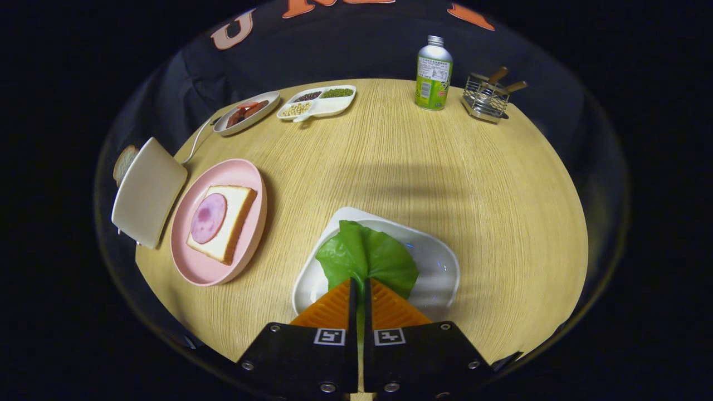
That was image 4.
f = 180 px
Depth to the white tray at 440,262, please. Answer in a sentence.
The range from the camera to the white tray at 440,262 is 15.8 centimetres.
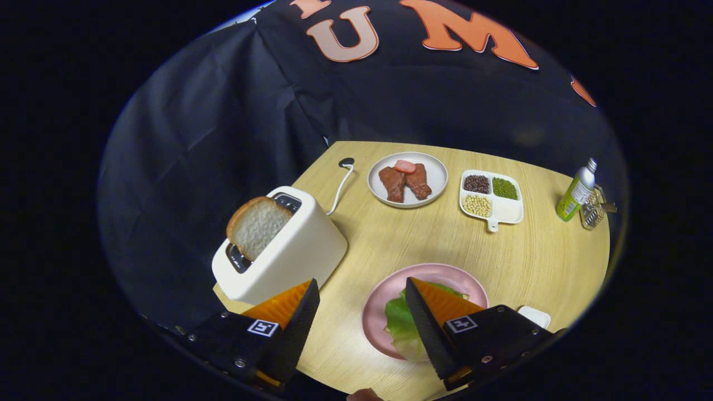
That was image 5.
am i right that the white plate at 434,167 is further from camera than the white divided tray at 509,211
Yep
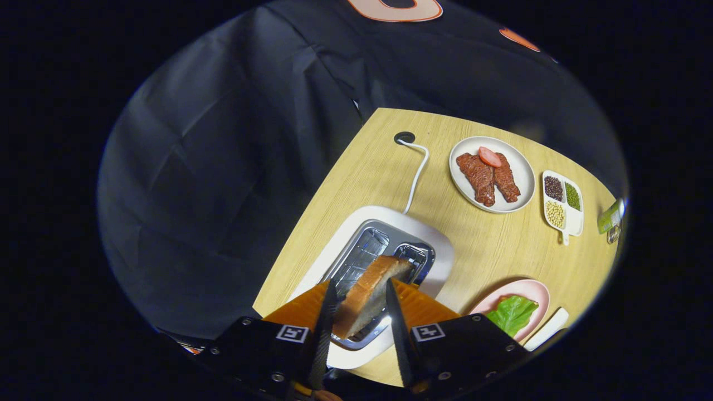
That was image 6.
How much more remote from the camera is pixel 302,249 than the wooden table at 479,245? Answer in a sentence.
Seen from the camera, pixel 302,249 lies further off than the wooden table at 479,245 by about 13.3 centimetres.
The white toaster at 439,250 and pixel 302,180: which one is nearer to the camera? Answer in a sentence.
Looking at the white toaster at 439,250 and pixel 302,180, the camera sits closer to the white toaster at 439,250.
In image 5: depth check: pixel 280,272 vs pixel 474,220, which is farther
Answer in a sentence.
Depth comparison of pixel 280,272 and pixel 474,220: the farther is pixel 474,220.
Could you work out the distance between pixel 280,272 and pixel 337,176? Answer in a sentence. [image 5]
Between pixel 280,272 and pixel 337,176, the distance is 40.7 centimetres.
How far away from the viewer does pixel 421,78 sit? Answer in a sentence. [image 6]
The z-distance from the camera to pixel 421,78 is 47.5 centimetres.
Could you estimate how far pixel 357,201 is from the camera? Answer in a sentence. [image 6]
Relative to the camera, pixel 357,201 sits at a depth of 41.2 centimetres.
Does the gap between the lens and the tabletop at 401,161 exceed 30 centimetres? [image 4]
Nope
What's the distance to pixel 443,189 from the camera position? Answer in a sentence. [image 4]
The z-distance from the camera to pixel 443,189 is 20.1 centimetres.
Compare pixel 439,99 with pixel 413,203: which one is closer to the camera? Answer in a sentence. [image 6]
Looking at pixel 439,99 and pixel 413,203, what sits nearer the lens is pixel 413,203.
